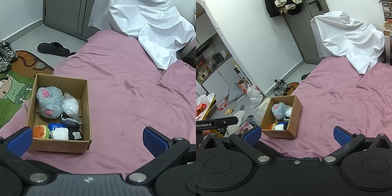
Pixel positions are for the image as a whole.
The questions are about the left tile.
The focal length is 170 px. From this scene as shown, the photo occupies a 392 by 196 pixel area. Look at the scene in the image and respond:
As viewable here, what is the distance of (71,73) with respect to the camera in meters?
0.610

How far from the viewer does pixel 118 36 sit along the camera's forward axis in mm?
826

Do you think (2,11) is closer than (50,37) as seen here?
Yes

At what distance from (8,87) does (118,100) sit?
2.740ft

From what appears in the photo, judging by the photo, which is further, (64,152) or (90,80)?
(90,80)

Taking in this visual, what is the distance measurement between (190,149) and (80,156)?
1.241 feet

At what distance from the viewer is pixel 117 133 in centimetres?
49.1

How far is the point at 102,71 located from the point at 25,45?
1070 millimetres

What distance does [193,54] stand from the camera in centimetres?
111.0

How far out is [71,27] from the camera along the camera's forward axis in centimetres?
154.8

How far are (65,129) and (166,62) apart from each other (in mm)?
559

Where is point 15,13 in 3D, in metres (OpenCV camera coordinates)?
(-0.724, -0.737, 1.235)

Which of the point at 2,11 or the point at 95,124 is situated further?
the point at 2,11

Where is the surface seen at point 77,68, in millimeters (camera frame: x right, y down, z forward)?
(-78, -112, 634)

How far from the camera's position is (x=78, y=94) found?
524mm

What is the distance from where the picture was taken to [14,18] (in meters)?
1.250

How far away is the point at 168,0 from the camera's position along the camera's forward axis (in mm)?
989
